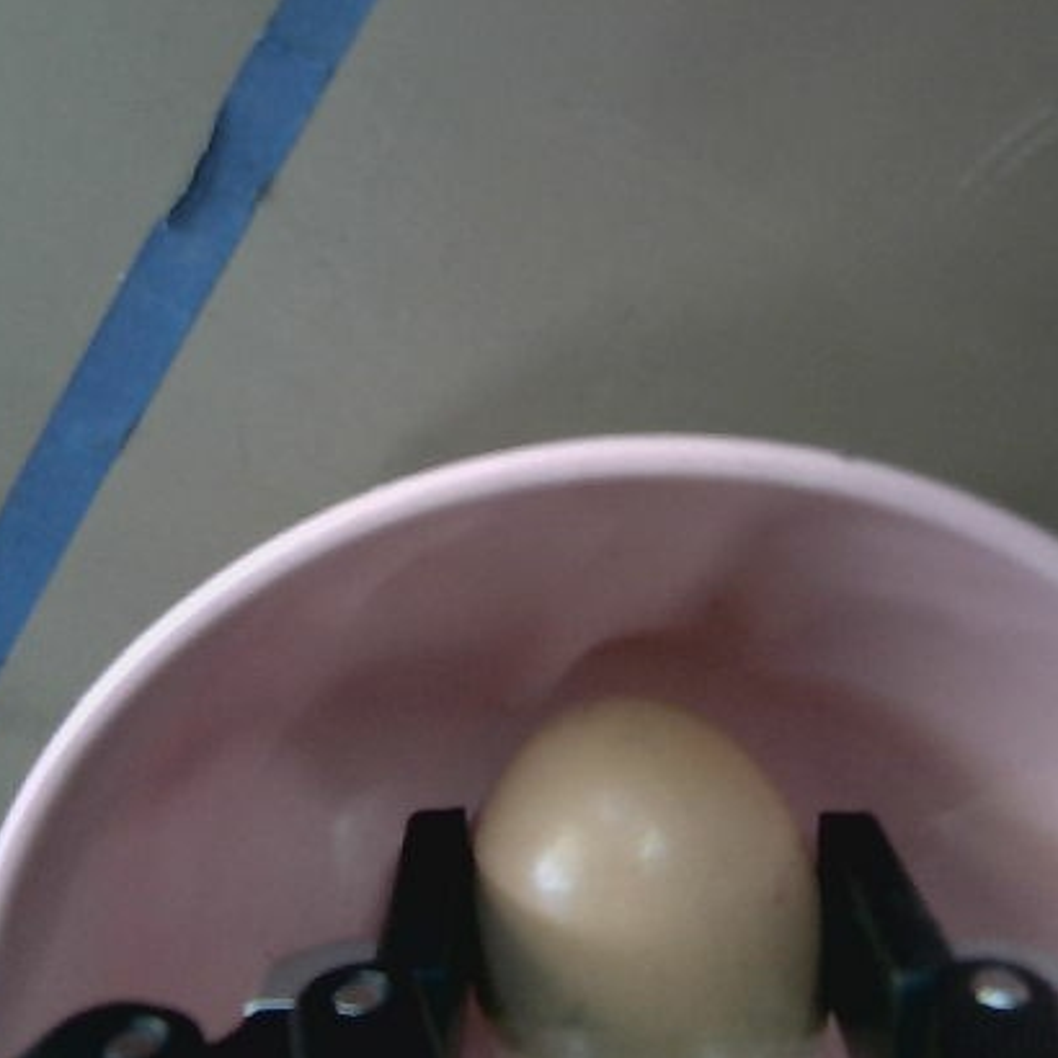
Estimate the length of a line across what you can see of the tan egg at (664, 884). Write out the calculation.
Physical size ≈ 3.9 cm
Opposite edges: (479, 888), (817, 881)
Size in the image = √((817 - 479)² + (888 - 881)²) = 338 px
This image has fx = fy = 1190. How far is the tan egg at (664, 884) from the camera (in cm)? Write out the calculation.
Distance from the camera = focal length · physical size / size in the image = 1190 · 3.9 / 338 = 13.7 cm
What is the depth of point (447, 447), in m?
0.155
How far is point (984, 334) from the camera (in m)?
0.152
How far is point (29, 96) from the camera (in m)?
0.149
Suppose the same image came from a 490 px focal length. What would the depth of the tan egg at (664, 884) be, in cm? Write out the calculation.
Distance from the camera = focal length · physical size / size in the image = 490 · 3.9 / 338 = 5.7 cm
